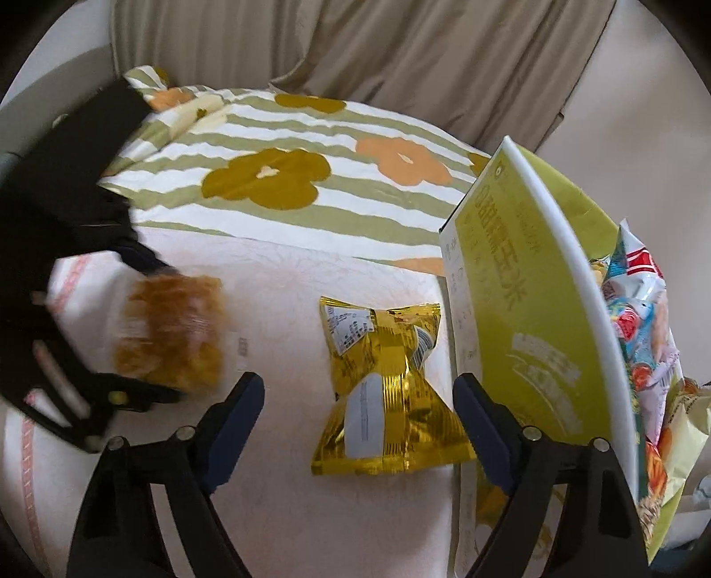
Euclidean the green box at (x=525, y=320)–the gold bag at (x=386, y=387):
0.080 m
camera proximity the spot at pixel (x=481, y=446) vs the gold bag at (x=386, y=387):
the spot at pixel (x=481, y=446)
larger camera distance the spot at pixel (x=489, y=362) or the green box at (x=525, y=320):
the spot at pixel (x=489, y=362)
direct distance the spot at pixel (x=333, y=151)–the spot at pixel (x=206, y=364):
0.689 m
farthest of the spot at pixel (x=333, y=151) and the spot at pixel (x=201, y=216):
the spot at pixel (x=333, y=151)
the spot at pixel (x=322, y=115) vs the spot at pixel (x=153, y=376) farther:
the spot at pixel (x=322, y=115)
the spot at pixel (x=206, y=364) z-depth:
0.136 m
